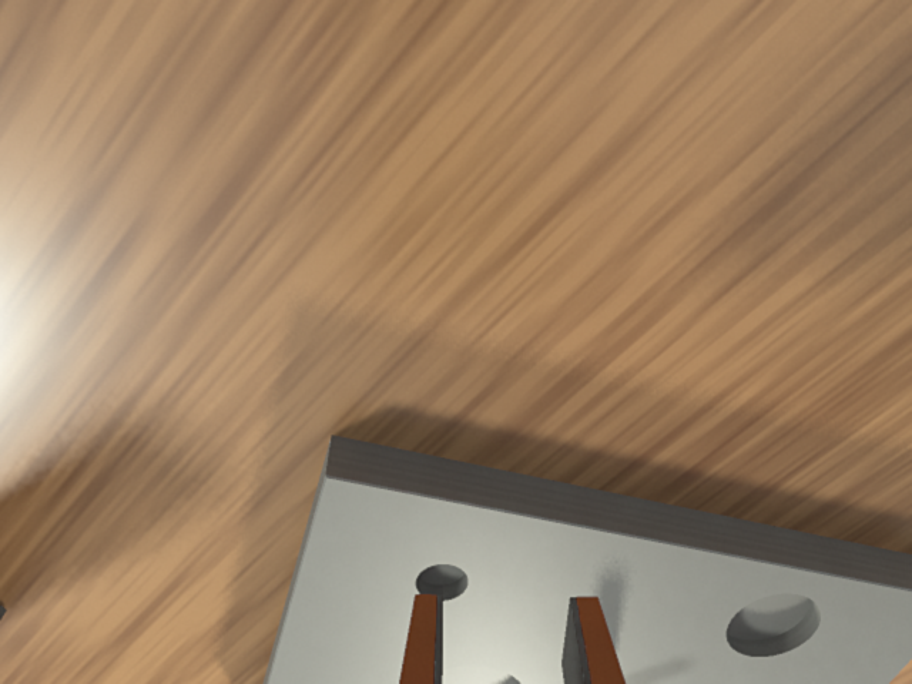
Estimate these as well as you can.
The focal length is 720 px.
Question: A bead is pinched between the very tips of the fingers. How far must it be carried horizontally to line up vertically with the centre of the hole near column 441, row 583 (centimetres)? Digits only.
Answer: 4.8

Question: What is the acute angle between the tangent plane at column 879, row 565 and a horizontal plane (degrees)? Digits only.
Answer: 90

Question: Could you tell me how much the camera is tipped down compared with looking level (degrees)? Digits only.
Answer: 60

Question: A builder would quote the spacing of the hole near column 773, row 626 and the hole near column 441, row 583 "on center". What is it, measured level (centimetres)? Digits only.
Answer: 10.4

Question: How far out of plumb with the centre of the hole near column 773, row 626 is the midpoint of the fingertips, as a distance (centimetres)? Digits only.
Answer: 11.6

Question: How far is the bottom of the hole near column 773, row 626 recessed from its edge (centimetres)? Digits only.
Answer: 0.6

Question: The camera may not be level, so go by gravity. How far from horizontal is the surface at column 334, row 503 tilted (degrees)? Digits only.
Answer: 0

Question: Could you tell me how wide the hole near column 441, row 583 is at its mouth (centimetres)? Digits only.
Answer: 1.5

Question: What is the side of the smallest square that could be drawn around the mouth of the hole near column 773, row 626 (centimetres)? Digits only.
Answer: 2.9

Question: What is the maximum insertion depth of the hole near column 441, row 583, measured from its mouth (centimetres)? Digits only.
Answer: 0.6

